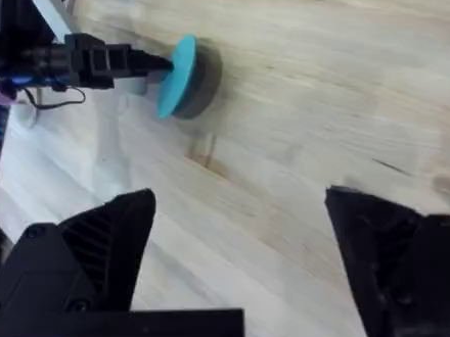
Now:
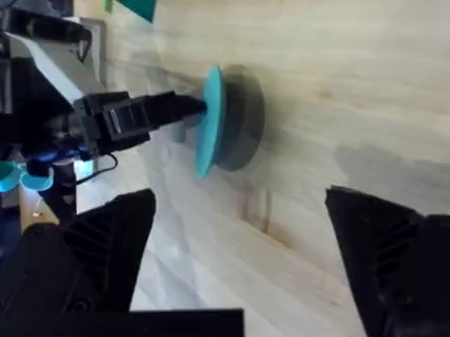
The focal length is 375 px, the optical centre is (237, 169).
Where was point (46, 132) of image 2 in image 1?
[27, 58]
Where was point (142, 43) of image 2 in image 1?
[117, 8]
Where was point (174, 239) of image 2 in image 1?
[117, 177]
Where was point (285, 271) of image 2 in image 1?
[218, 195]
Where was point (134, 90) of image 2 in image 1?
hidden
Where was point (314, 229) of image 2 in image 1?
[246, 162]
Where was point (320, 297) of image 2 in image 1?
[242, 212]
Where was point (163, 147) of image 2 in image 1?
[121, 97]
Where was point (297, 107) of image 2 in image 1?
[247, 74]
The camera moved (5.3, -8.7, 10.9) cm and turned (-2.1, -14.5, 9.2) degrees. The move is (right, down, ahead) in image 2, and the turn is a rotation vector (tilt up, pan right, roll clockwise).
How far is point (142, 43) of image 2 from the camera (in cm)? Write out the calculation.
In image 1: (117, 8)
Lens distortion: small
Without the rotation = (117, 8) rotated by (2.1, 14.5, -9.2) degrees = (190, 14)
Disparity in x = 190 − 142 = 48 px
Pixels from centre = 190 − 237 = -47 px
Depth = (focal length × move right − pixels from centre × move ahead) ÷ disparity = (375 × 5.3 − (-47) × 10.9) ÷ 48 = (1987.5 − (-512.3)) ÷ 48 = 2499.8 ÷ 48 = 52.1 cm
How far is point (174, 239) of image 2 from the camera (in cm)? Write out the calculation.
In image 1: (117, 177)
Lens distortion: small
Without the rotation = (117, 177) rotated by (2.1, 14.5, -9.2) degrees = (217, 174)
Disparity in y = 174 − 239 = -65 px
Pixels from centre = 174 − 169 = 5 px
Depth = (focal length × move down − pixels from centre × move ahead) ÷ disparity = (375 × (-8.7) − 5 × 10.9) ÷ (-65) = (-3262.5 − 54.5) ÷ (-65) = -3317 ÷ (-65) = 51.0 cm
